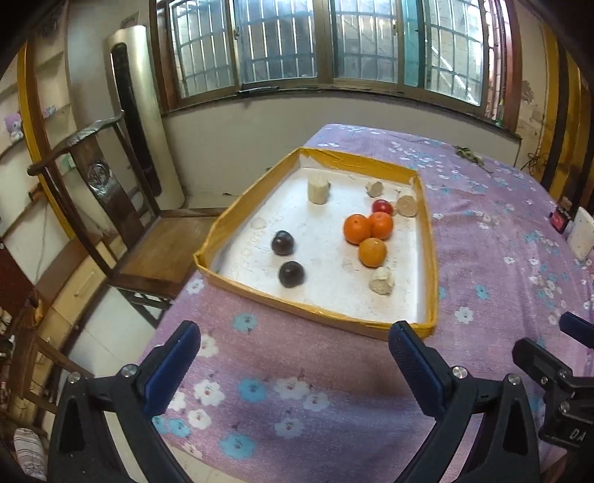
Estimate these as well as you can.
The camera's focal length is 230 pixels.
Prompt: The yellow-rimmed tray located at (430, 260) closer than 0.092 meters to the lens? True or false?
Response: False.

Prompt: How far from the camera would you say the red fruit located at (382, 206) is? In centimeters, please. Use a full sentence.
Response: From the lens, the red fruit located at (382, 206) is about 28.5 centimeters away.

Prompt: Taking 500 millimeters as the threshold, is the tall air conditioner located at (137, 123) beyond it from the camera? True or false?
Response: True.

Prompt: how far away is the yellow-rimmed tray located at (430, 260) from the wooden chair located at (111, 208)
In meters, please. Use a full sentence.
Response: The direct distance between the wooden chair located at (111, 208) and the yellow-rimmed tray located at (430, 260) works out to 0.887 meters.

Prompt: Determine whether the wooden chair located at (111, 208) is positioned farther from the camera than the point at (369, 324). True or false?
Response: True.

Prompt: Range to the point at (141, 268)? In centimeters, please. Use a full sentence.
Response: From the lens, the point at (141, 268) is about 65.4 centimeters away.

